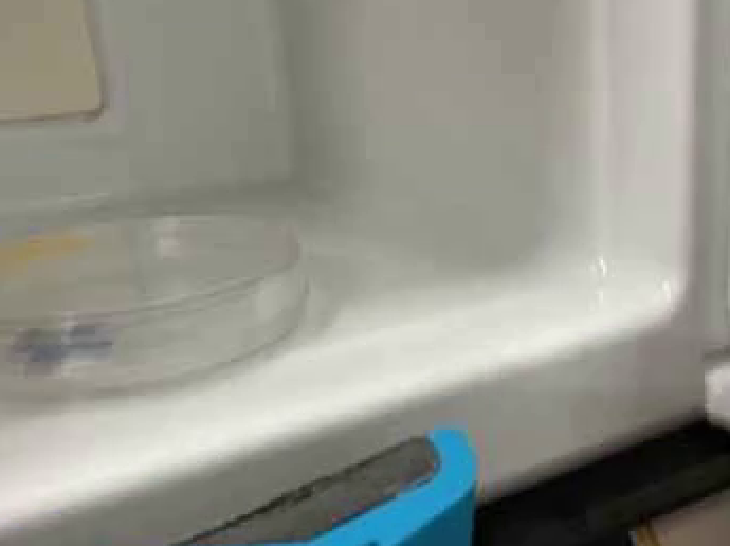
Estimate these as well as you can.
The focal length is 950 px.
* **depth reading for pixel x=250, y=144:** 47.8 cm
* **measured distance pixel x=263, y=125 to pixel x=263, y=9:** 5.4 cm
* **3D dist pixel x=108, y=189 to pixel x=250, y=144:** 6.9 cm
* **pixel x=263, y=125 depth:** 47.7 cm
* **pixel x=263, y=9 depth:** 46.0 cm
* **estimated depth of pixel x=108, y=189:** 46.8 cm
